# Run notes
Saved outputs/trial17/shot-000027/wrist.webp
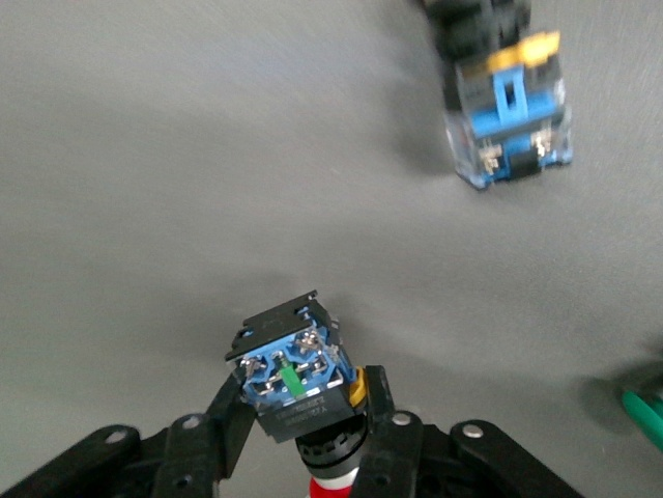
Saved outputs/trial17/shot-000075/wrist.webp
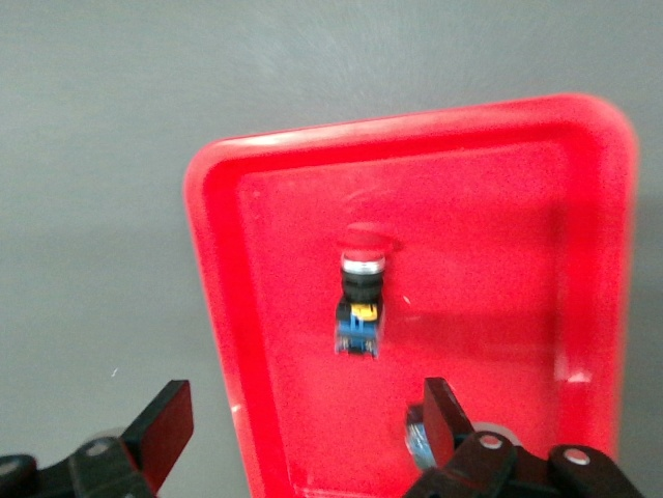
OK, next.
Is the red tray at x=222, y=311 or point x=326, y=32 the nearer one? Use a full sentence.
Comparing how far the red tray at x=222, y=311 and point x=326, y=32 are from the camera, the nearer is point x=326, y=32.
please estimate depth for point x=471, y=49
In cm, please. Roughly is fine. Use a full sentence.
Along the camera's viewing axis, point x=471, y=49 is 23 centimeters out.
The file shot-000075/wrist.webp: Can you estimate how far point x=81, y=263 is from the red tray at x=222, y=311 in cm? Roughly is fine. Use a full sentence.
The distance from the red tray at x=222, y=311 to point x=81, y=263 is 15 centimeters.
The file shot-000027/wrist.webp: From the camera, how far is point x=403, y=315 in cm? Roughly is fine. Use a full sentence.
From where the picture was taken, point x=403, y=315 is about 18 centimeters away.
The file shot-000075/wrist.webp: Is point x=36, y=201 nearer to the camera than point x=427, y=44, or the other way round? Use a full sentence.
For point x=427, y=44 versus point x=36, y=201, closer to the camera is point x=427, y=44.
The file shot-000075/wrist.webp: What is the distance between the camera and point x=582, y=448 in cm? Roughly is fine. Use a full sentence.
The estimated depth of point x=582, y=448 from the camera is 10 centimeters.
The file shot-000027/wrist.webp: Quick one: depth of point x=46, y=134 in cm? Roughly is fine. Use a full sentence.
The range from the camera to point x=46, y=134 is 17 centimeters.
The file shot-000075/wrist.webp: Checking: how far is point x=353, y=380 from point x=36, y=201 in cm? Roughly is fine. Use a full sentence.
The distance separating point x=353, y=380 and point x=36, y=201 is roughly 30 centimeters.
